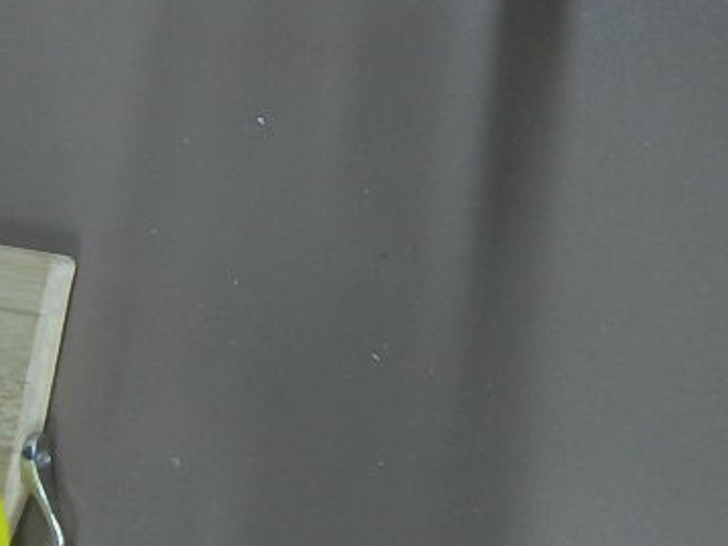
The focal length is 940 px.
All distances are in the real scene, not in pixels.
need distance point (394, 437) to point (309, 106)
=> ~11.8 cm
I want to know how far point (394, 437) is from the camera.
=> Looks like 32.4 cm.
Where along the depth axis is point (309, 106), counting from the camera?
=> Close to 33.3 cm.
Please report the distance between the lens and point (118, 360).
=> 34.2 cm from the camera.
